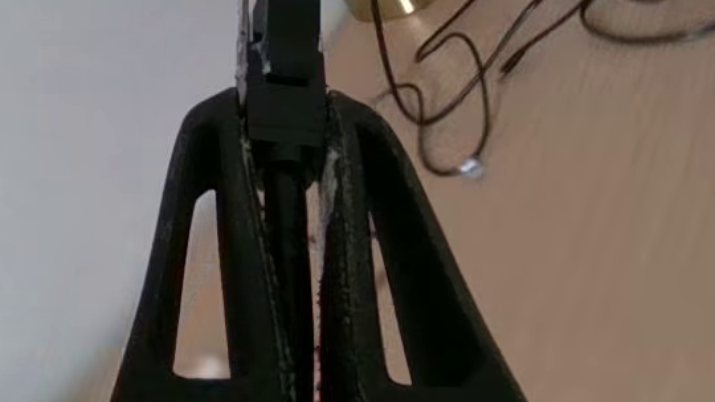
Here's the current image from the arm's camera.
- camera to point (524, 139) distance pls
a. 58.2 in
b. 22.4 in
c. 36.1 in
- b. 22.4 in
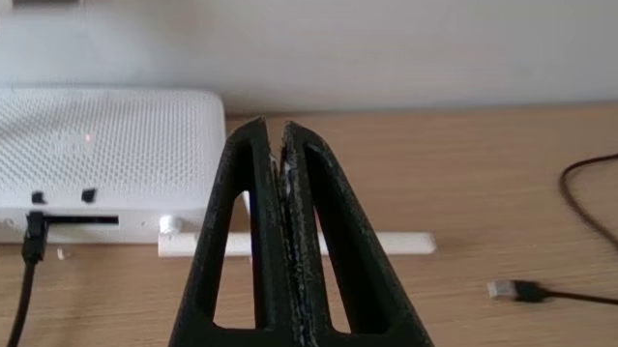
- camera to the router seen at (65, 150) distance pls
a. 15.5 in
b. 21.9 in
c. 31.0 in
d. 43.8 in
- a. 15.5 in
